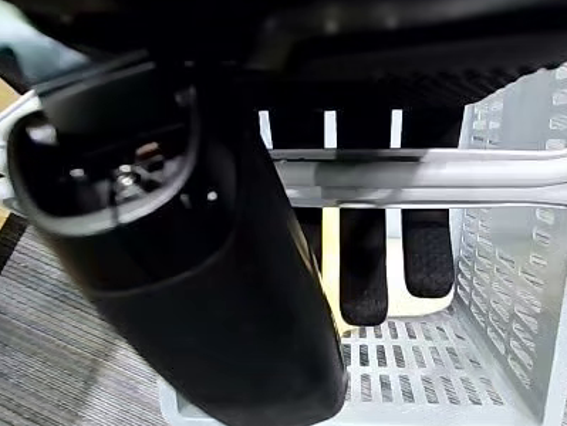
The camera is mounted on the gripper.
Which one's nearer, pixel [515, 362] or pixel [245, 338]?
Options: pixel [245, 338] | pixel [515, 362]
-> pixel [245, 338]
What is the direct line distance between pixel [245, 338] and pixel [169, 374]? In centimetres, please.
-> 1.5 centimetres
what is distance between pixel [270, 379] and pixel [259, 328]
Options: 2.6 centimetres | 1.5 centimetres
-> 1.5 centimetres
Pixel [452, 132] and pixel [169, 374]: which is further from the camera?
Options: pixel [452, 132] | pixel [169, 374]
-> pixel [452, 132]
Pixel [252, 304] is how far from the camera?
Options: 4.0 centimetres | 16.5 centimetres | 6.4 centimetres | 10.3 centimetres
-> 6.4 centimetres
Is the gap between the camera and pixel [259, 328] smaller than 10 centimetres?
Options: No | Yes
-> Yes
